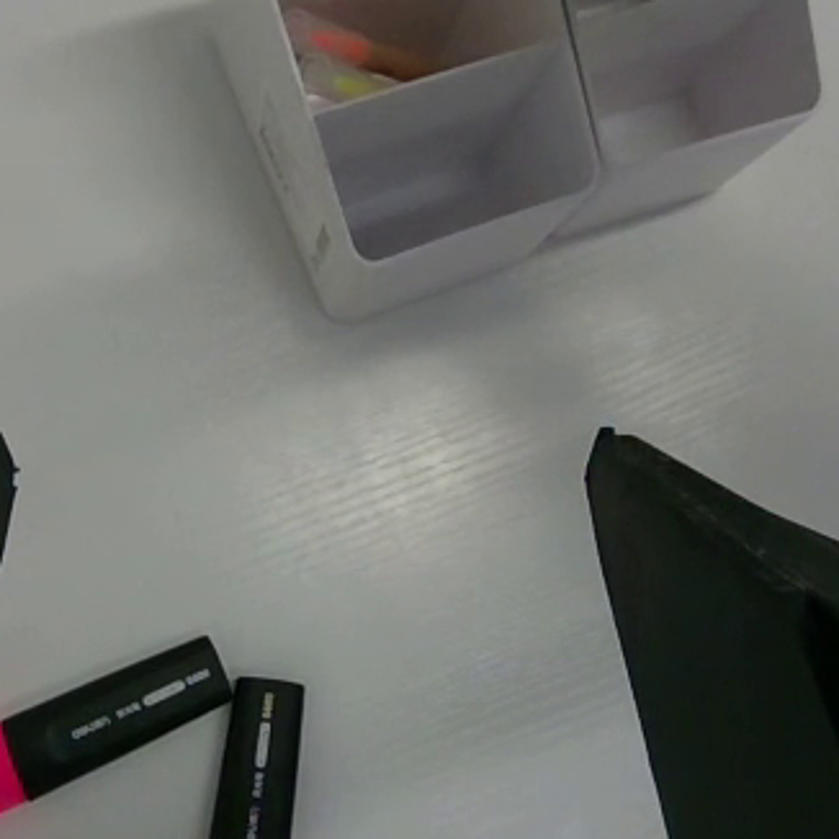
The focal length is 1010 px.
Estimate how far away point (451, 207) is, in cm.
41.0
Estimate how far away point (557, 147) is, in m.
0.36
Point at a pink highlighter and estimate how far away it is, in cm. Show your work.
Pixel: (81, 732)
Opposite edges: (51, 701), (85, 773)
Apparent size = √((85 − 51)² + (773 − 701)²) = 80 px
Real size ≈ 2.6 cm
Depth = focal length × real size ÷ apparent size = 1010 × 2.6 ÷ 80 = 32.8 cm
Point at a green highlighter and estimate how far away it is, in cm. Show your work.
Pixel: (245, 809)
Opposite edges: (216, 810), (292, 818)
Apparent size = √((292 − 216)² + (818 − 810)²) = 76 px
Real size ≈ 2.5 cm
Depth = focal length × real size ÷ apparent size = 1010 × 2.5 ÷ 76 = 33.2 cm
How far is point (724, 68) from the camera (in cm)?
41.0
